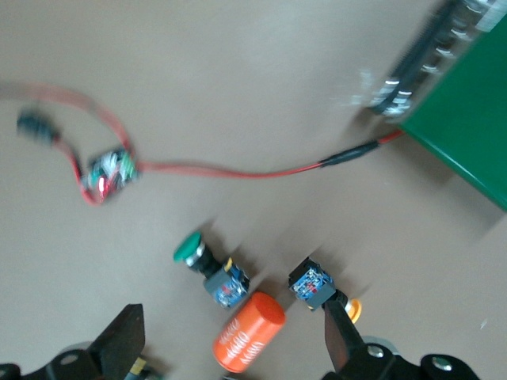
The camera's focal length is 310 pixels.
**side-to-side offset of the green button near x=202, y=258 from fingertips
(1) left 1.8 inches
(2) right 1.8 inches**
(1)

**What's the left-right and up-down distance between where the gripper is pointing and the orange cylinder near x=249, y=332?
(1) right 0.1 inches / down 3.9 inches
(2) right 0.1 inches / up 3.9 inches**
(1)

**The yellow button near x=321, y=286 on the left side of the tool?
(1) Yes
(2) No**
(2)

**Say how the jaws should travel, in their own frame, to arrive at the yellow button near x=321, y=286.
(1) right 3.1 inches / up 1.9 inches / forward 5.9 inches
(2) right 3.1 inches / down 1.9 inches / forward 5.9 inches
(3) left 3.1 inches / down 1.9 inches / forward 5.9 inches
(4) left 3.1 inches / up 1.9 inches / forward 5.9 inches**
(2)

